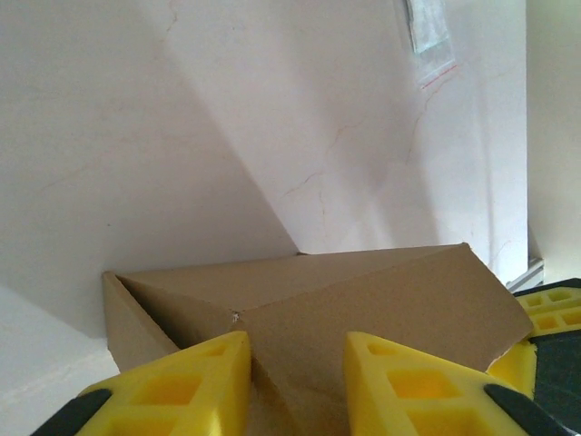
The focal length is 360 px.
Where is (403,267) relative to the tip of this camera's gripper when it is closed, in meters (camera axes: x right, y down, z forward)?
(0.047, -0.013, 0.060)

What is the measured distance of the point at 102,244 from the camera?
220 millimetres

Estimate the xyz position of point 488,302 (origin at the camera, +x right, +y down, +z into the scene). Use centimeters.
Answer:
(9.1, 3.9, 16.3)

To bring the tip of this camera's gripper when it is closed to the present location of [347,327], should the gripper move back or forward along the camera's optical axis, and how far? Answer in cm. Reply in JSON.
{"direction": "forward", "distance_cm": 2.4}

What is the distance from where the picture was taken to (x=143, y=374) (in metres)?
0.070

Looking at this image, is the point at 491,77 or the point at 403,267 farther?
the point at 491,77

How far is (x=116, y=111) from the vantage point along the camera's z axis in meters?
0.219

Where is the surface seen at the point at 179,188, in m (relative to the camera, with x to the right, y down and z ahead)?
(-0.077, -0.020, 0.246)

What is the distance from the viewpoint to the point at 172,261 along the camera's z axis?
9.72 inches

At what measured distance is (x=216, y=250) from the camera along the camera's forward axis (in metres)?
0.266

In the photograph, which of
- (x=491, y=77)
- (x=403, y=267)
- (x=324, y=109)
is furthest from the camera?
(x=491, y=77)

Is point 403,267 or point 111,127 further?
point 111,127

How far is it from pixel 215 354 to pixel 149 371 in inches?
0.57

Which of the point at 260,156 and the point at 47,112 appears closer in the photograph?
the point at 47,112

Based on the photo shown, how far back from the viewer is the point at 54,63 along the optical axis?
199 mm

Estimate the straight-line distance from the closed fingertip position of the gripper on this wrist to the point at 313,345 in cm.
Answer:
1.3

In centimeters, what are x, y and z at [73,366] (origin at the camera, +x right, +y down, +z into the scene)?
(-13.3, 9.1, 21.5)

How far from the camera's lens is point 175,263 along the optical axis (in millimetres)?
248

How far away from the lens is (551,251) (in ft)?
2.093

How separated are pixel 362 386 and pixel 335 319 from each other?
0.047 m

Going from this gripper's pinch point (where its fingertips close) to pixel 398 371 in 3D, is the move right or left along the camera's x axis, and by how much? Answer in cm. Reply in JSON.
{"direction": "right", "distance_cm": 2.0}

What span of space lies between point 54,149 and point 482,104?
19.49 inches

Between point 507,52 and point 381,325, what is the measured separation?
54.8cm

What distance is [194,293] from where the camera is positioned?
0.141 meters

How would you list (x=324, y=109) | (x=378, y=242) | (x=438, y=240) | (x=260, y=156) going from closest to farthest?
(x=260, y=156)
(x=324, y=109)
(x=378, y=242)
(x=438, y=240)

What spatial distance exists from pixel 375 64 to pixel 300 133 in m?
0.120

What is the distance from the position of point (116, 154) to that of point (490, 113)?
0.485 metres
